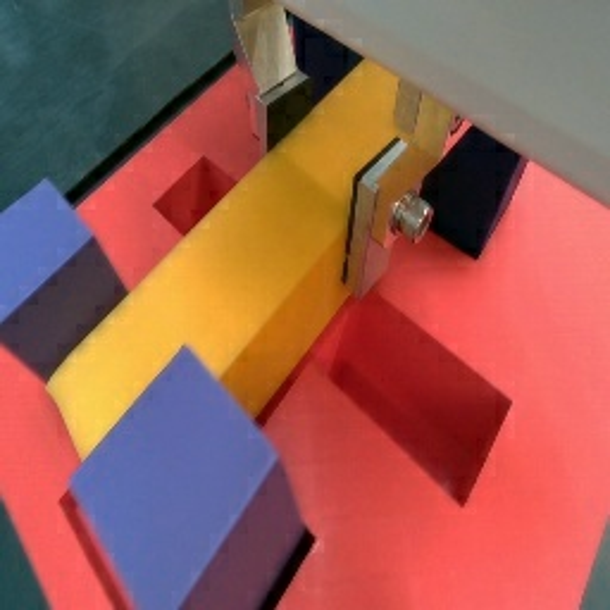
Could you figure out which of pixel (x=70, y=55) and pixel (x=210, y=413) is farther away?
A. pixel (x=70, y=55) B. pixel (x=210, y=413)
A
Not the pixel distance, the real one: how far is pixel (x=503, y=294) from pixel (x=70, y=55)?
A. 305 millimetres B. 180 millimetres C. 62 millimetres D. 106 millimetres
A
Please tell me the depth of pixel (x=94, y=582) as seen from the camera.
A. 72 millimetres B. 114 millimetres C. 45 millimetres D. 29 millimetres
B
How far is pixel (x=315, y=125) away from pixel (x=372, y=91)?
26 millimetres
depth from camera for pixel (x=372, y=91)
A. 77 millimetres B. 22 millimetres C. 41 millimetres D. 142 millimetres
D
